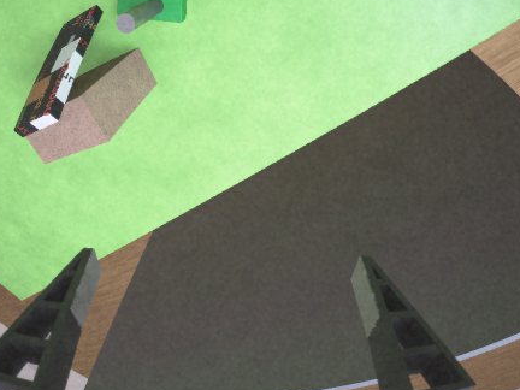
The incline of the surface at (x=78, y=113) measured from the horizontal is 0°.
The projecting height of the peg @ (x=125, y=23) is 2.6 in.
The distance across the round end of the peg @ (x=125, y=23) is 0.7 in.
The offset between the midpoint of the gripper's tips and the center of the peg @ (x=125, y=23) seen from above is 4.9 in.
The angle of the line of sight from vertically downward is 42°.
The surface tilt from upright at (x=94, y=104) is 1°.
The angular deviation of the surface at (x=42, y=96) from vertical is 23°.
